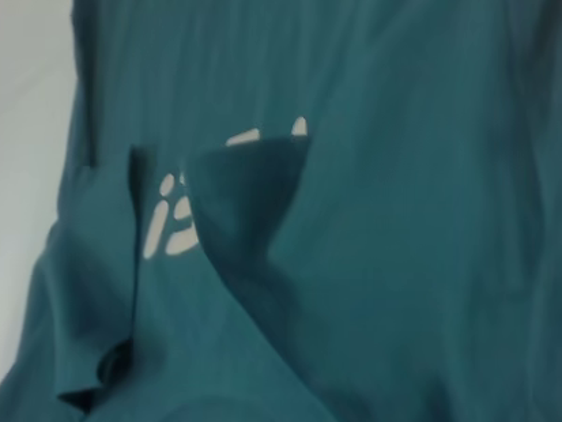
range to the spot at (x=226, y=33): 482 millimeters
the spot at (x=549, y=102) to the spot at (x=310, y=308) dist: 121 millimeters
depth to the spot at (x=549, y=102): 280 millimeters
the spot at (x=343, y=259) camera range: 330 millimeters
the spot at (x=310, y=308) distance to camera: 334 millimeters
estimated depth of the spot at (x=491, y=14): 305 millimeters
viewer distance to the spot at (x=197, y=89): 488 millimeters
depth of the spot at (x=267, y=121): 417 millimeters
